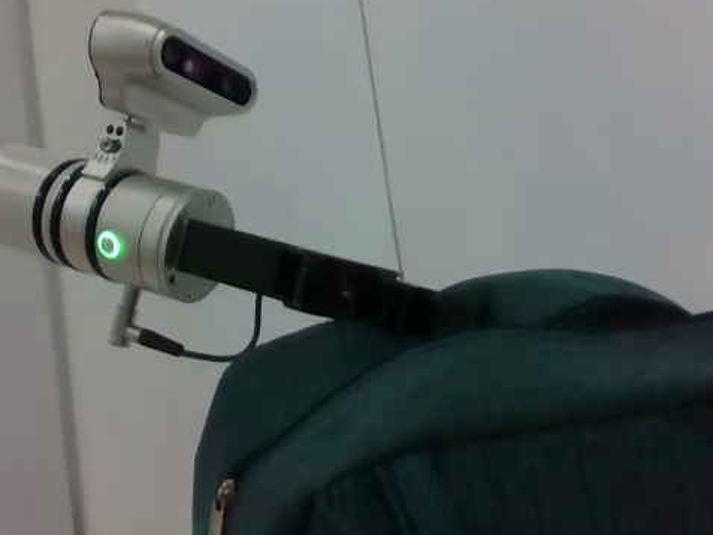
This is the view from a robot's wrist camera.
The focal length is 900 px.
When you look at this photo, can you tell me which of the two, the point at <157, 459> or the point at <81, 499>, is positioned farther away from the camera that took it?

point at <81, 499>

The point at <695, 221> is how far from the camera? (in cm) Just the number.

60.1

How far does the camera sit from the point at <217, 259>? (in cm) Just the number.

40.5

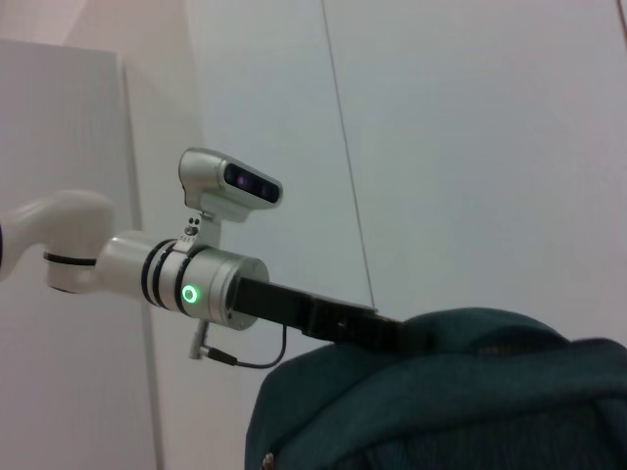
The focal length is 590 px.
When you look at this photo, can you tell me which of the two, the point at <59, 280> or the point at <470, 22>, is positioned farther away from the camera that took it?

point at <470, 22>

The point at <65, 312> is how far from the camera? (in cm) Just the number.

134.0

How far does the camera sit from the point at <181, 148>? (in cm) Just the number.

123.9

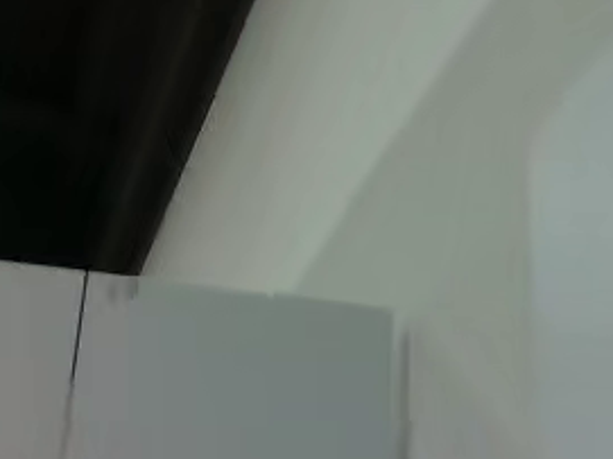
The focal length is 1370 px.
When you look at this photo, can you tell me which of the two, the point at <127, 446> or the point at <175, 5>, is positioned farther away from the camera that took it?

point at <175, 5>

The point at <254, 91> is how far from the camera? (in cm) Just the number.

266.9

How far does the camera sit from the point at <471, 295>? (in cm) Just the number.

138.1

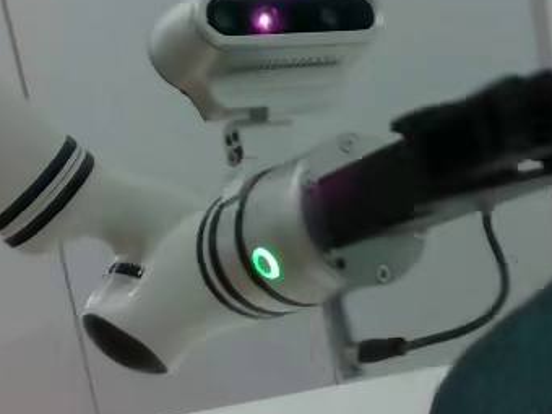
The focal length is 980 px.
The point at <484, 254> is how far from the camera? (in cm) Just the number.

141.2

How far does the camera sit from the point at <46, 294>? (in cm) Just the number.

142.6

